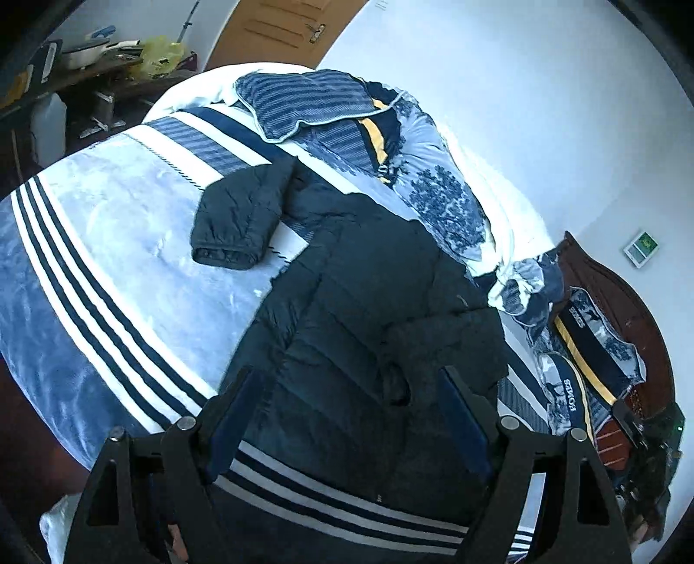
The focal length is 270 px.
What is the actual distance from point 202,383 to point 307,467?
0.473 feet

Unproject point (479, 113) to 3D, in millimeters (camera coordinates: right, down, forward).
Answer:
(906, -1260, 1311)

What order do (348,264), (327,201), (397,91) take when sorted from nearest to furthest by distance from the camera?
1. (348,264)
2. (327,201)
3. (397,91)

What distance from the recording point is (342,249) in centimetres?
44.7

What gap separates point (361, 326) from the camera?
379 millimetres

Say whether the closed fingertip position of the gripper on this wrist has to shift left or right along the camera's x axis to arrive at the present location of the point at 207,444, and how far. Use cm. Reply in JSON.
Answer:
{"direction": "left", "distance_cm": 4.0}

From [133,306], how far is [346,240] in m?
0.356

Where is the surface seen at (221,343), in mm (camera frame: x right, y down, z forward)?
(-148, 53, 289)

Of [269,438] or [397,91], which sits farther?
[397,91]

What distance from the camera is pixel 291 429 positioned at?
0.240m

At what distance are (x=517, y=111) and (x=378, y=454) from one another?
2.068 m

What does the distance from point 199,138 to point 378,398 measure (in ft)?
2.196

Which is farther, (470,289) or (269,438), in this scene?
(470,289)

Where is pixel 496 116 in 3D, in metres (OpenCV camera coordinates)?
(1.027, -1.246, 1.279)

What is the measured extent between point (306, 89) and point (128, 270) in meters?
0.726

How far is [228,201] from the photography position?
351mm

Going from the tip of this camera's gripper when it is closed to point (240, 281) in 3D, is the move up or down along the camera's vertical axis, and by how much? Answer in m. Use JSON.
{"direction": "up", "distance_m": 0.059}

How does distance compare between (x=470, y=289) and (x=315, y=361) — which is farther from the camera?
(x=470, y=289)

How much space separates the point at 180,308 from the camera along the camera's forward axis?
0.278 metres

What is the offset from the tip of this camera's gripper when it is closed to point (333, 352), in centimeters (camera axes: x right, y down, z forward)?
(-1.6, 3.2, 19.6)

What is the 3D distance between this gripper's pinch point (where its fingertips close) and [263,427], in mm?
155

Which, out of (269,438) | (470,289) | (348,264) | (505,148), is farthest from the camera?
(505,148)

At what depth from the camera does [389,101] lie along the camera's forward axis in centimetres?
75.4

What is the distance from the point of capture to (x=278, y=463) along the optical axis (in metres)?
0.248

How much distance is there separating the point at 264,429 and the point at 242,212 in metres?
0.285

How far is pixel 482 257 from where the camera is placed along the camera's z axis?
826 millimetres

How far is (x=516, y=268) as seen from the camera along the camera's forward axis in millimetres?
851
